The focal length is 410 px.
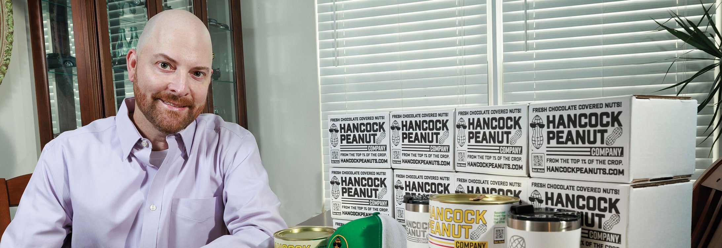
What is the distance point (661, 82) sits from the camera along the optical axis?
1.88m

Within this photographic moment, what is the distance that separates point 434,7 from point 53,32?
180 cm

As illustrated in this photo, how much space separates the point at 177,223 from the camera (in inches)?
44.3

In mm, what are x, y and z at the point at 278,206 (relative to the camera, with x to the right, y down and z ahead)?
(-228, 229, 1136)

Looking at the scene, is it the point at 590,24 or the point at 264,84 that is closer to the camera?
the point at 590,24

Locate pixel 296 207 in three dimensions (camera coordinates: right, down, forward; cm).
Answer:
(-40, 51, 255)

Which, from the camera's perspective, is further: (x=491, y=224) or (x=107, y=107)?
(x=107, y=107)

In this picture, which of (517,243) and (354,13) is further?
(354,13)

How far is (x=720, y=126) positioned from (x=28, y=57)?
294 centimetres

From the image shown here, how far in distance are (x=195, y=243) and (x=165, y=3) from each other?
1.45 m

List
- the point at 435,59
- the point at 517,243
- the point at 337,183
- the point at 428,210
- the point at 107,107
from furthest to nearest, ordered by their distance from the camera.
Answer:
the point at 435,59, the point at 107,107, the point at 337,183, the point at 428,210, the point at 517,243

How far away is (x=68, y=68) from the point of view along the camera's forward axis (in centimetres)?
173

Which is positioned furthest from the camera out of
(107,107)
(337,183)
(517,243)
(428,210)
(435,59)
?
(435,59)

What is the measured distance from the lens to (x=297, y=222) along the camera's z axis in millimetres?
2547

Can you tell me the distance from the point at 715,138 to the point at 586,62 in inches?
23.5

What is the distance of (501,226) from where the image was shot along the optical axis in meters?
0.59

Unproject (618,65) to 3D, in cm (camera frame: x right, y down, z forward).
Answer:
(122, -28, 195)

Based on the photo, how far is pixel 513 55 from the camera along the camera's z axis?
2.15m

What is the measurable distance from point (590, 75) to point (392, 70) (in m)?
1.01

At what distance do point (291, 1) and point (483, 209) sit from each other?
2175 mm

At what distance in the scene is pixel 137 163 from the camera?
1.12 meters

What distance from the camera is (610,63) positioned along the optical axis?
1.96m

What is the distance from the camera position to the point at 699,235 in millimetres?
820
